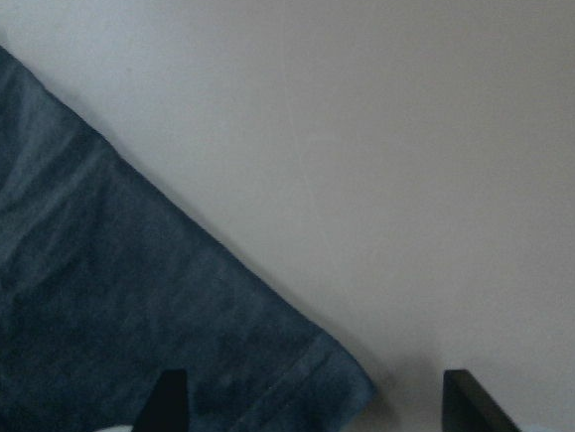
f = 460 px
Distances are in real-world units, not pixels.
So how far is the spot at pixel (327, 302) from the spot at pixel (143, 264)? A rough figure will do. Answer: 3 inches
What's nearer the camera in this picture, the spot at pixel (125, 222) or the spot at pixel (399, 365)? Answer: the spot at pixel (399, 365)
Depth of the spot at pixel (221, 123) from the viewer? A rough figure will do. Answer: 8 inches
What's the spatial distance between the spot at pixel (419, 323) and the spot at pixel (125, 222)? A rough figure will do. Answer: 5 inches
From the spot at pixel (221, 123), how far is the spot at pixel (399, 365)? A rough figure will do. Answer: 5 inches
